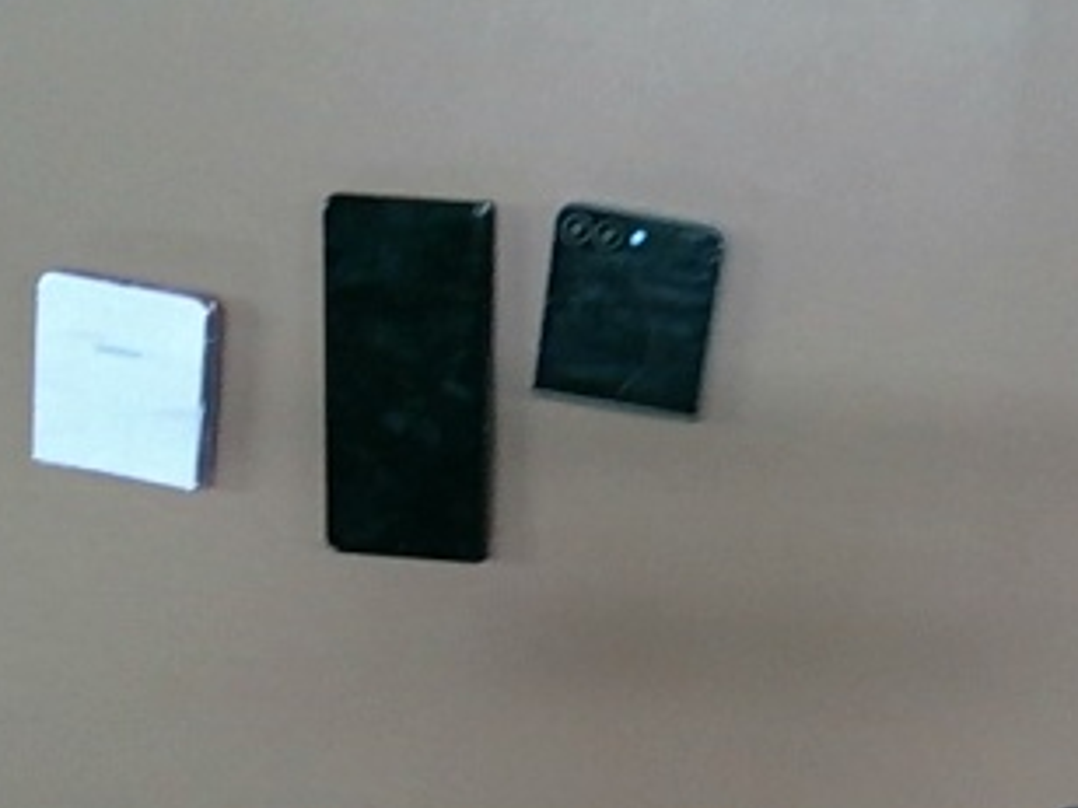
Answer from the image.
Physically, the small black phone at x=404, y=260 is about 6.1 in in length.
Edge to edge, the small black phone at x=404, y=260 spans 2.8 in.
